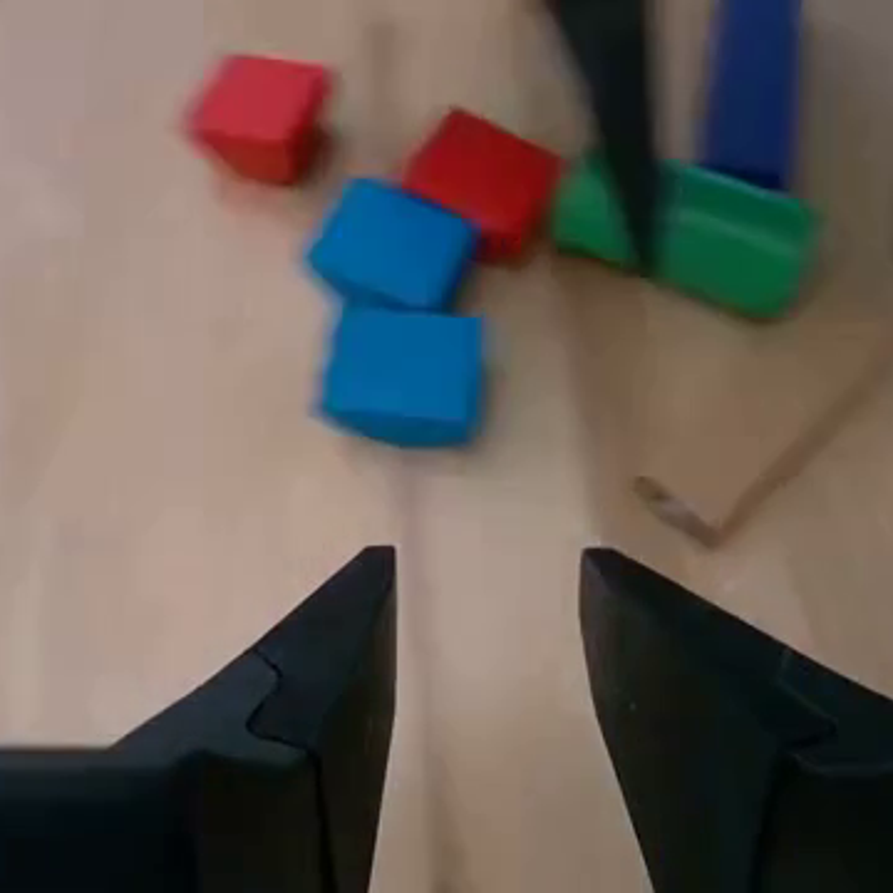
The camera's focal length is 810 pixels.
Q: how far to strafe and how far to raise or lower to aim at the long blue block near (752,97)
Measure in cm. Reply in plain English.
A: Approximately 8.6 cm to the right and 7.3 cm up.
Q: Alignment to the red block near (256,110), two components please: lateral and vertical. Measure in cm. Reply in plain English.
A: Slide 5.4 cm to the left and 6.9 cm up.
Q: The green block near (735,231), relative to the gripper: left side or right side? Reply in plain English.
A: Right.
Q: What distance separates the green block near (735,231) from the camera, in cm? Reply in plain English.
A: It's about 20.0 cm away.
